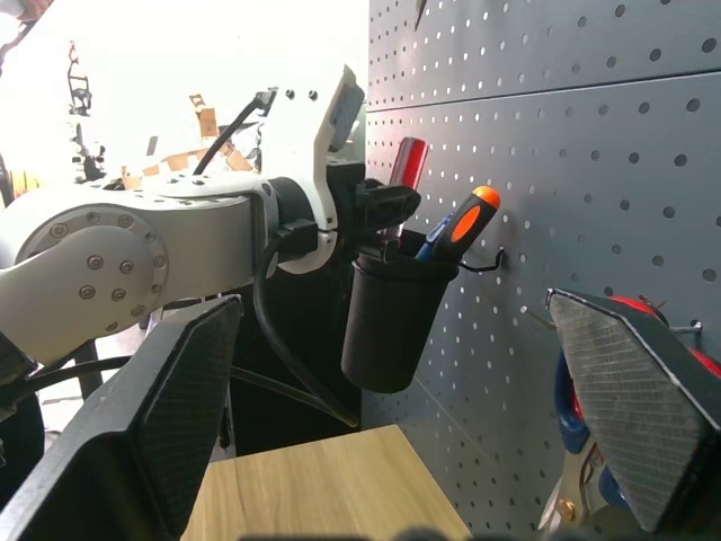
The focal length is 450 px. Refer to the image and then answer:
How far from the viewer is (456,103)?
371mm

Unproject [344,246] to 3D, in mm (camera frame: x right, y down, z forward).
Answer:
(-6, -14, 257)

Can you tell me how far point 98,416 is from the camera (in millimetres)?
62

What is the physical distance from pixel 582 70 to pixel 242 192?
0.195 meters

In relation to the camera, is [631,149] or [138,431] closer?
[138,431]

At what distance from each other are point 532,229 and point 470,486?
0.843ft

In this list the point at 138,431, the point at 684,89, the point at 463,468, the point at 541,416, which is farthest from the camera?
the point at 463,468

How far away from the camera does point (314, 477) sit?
0.500m

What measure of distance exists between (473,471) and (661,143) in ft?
1.040

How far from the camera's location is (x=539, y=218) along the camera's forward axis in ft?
0.949

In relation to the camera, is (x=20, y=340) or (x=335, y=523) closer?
(x=20, y=340)

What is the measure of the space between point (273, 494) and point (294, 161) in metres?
0.389

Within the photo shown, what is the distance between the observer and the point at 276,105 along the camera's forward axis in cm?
24.6

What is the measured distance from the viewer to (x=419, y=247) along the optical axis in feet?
1.072

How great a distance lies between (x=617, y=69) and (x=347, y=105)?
138 mm

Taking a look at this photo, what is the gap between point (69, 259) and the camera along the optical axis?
0.532ft

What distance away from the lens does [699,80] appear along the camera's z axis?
186 mm

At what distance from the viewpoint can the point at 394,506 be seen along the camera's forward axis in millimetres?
451

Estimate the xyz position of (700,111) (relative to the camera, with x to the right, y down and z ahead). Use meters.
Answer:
(0.147, -0.068, 0.187)

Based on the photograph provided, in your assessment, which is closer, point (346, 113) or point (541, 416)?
point (346, 113)

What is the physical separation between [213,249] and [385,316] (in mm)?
140

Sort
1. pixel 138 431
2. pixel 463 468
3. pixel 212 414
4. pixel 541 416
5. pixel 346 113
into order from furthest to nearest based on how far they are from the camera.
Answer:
pixel 463 468 → pixel 541 416 → pixel 346 113 → pixel 212 414 → pixel 138 431

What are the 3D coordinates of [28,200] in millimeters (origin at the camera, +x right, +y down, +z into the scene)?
(-132, -28, 178)
